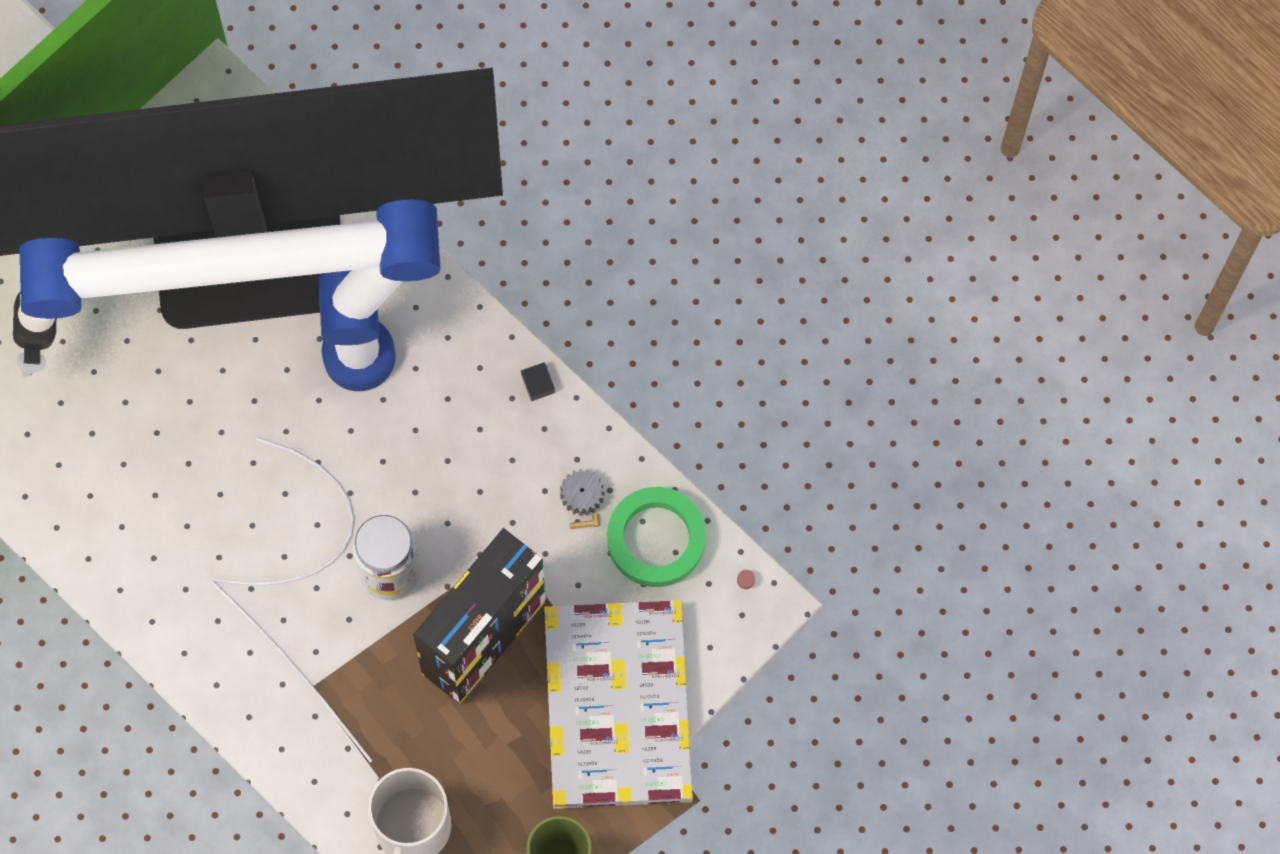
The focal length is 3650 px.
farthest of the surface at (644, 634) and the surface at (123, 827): the surface at (123, 827)
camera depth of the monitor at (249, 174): 13 feet
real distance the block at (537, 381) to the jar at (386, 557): 1 foot
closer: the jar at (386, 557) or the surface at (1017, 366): the jar at (386, 557)
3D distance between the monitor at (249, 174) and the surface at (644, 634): 2 feet
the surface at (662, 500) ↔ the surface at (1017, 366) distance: 4 feet
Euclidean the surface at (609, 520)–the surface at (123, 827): 4 feet
